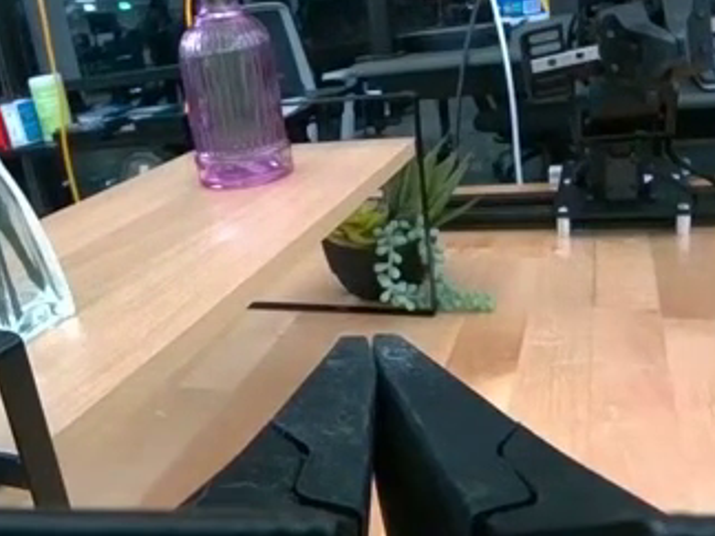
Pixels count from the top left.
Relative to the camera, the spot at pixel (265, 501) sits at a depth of 61mm.
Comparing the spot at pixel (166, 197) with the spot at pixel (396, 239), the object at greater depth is the spot at pixel (396, 239).
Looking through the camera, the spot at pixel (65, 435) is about 202mm away.
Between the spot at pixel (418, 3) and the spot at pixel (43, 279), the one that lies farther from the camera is the spot at pixel (418, 3).
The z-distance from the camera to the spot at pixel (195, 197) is 450mm.
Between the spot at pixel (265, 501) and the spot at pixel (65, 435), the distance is 164mm.
